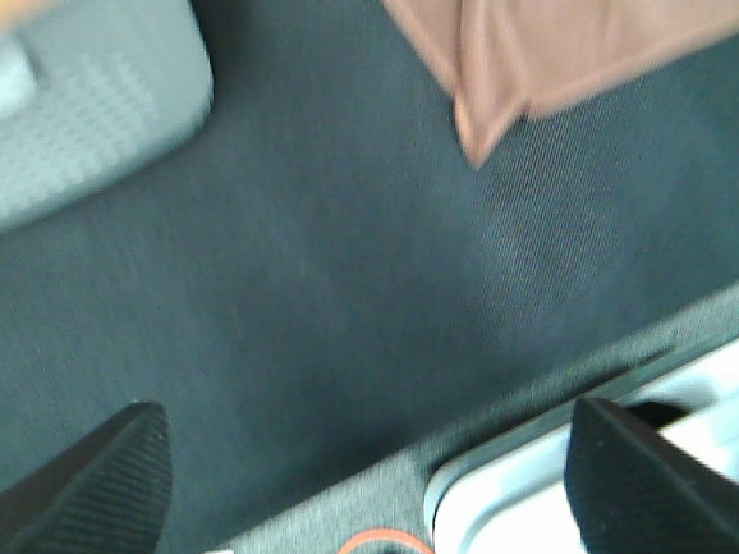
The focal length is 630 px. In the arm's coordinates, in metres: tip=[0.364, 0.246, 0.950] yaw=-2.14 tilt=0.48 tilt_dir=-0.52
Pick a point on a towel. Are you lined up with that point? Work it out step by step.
Towel: at (497, 65)
Going straight down, the gripper lands at: (369, 383)
Gap right in the image: about 0.072 m
Gap up in the image: about 0.182 m
Image right, in the arm's axes = (cos(yaw), sin(yaw)) = (cos(-2.14), sin(-2.14)) = (-0.539, -0.842)
Image up, in the arm's axes = (-sin(yaw), cos(yaw)) = (0.842, -0.539)
Move = gap right * image right + gap up * image up = 0.072 * (-0.539, -0.842) + 0.182 * (0.842, -0.539) = (0.114, -0.159) m
Target = tip + move = (0.364, 0.246) + (0.114, -0.159) = (0.478, 0.087) m
Distance to move = sqrt(0.114^2 + (-0.159)^2) = 0.196 m
Lined up (within 0.02 m)? 0.196 >= 0.02, so no
